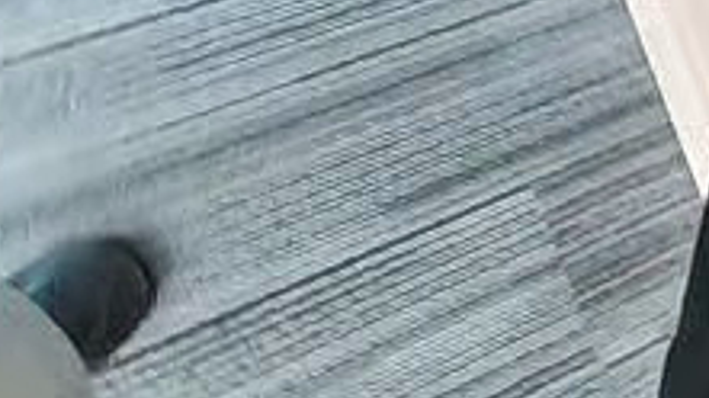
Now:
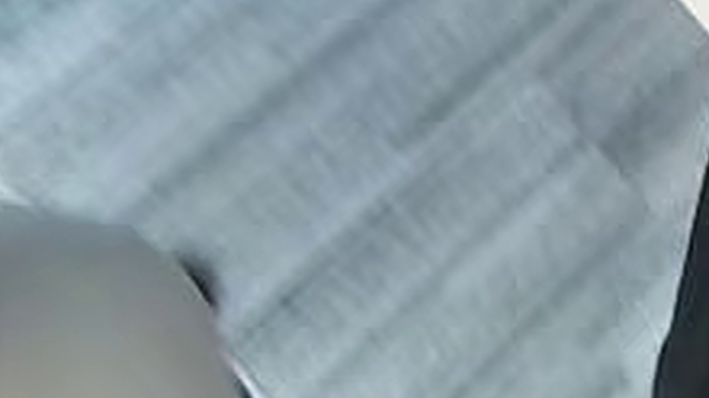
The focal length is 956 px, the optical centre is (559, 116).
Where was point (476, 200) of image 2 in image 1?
[435, 290]
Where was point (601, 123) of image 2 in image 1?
[572, 255]
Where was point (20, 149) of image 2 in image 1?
[21, 90]
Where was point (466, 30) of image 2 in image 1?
[483, 126]
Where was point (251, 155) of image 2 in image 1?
[240, 173]
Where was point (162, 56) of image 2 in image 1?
[192, 50]
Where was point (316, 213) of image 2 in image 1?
[280, 250]
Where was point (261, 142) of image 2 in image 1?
[254, 164]
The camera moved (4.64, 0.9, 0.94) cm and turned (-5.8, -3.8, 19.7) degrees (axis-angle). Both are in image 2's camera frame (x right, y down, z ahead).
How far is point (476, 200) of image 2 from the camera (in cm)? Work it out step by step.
Match in image 1: (435, 290)
Lens distortion: small
With the camera's turn undone = (435, 290) rotated by (5.8, 3.8, -19.7) degrees = (547, 213)
Parallax in x = 547 - 476 = 71 px
Pixels from centre = 547 - 559 = -12 px
Depth = (focal length * move right - pixels from centre * move ahead) / parallax = (956 * 4.64 - (-12) * 0.94) / 71 = (4435.84 - (-11.28)) / 71 = 4447.12 / 71 = 62.6 cm
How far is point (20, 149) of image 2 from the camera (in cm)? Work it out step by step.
Match in image 1: (21, 90)
Lens distortion: small
With the camera's turn undone = (21, 90) rotated by (5.8, 3.8, -19.7) degrees = (107, 164)
Parallax in x = 107 - 20 = 87 px
Pixels from centre = 107 - 559 = -452 px
Depth = (focal length * move right - pixels from centre * move ahead) / parallax = (956 * 4.64 - (-452) * 0.94) / 87 = (4435.84 - (-424.88)) / 87 = 4860.72 / 87 = 55.9 cm
